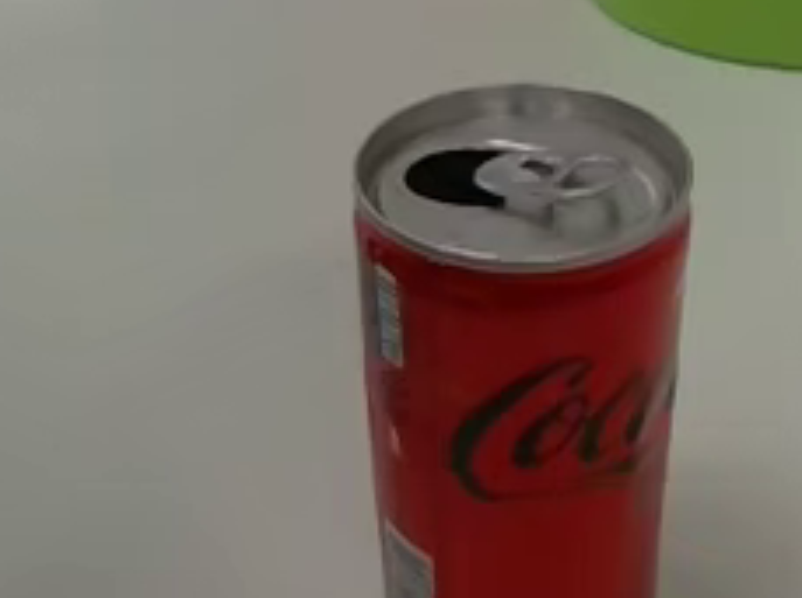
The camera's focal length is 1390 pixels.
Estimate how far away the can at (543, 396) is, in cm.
22.5
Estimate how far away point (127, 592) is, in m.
0.276
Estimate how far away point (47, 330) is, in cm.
34.7
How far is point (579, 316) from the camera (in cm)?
20.0
